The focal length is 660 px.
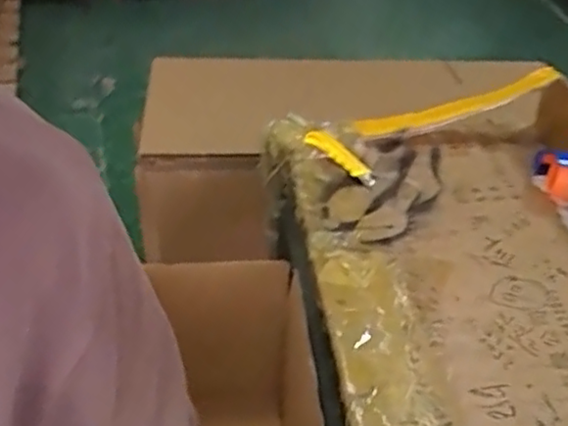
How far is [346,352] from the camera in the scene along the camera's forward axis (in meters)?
0.88

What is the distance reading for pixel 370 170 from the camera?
1.13 m

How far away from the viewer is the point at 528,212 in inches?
42.70

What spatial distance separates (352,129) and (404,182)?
13.8 centimetres

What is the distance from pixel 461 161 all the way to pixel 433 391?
1.667 ft

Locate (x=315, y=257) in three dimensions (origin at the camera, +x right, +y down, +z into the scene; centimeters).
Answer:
(4.9, 6.8, 101.4)

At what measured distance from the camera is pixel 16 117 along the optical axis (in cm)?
22.9

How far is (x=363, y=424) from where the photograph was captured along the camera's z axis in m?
0.80

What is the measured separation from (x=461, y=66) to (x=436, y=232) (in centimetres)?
70.4

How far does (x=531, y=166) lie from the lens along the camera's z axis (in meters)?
1.18

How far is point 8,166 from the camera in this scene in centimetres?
22.3

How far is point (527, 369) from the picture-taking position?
0.88m

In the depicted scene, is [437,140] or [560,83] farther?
[437,140]

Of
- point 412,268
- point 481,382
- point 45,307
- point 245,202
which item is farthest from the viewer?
point 245,202

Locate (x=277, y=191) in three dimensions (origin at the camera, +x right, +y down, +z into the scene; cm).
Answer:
(-1.2, -4.3, 133.1)

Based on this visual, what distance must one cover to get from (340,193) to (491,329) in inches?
13.88

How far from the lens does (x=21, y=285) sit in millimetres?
226

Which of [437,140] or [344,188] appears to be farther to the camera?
[437,140]

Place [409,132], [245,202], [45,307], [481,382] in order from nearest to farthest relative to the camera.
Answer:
1. [45,307]
2. [481,382]
3. [409,132]
4. [245,202]

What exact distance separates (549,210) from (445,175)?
0.19 m

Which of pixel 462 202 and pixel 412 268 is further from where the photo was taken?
pixel 462 202

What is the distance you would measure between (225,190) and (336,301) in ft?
1.79

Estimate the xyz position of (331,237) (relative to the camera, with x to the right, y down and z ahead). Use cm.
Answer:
(7.5, 3.8, 103.1)
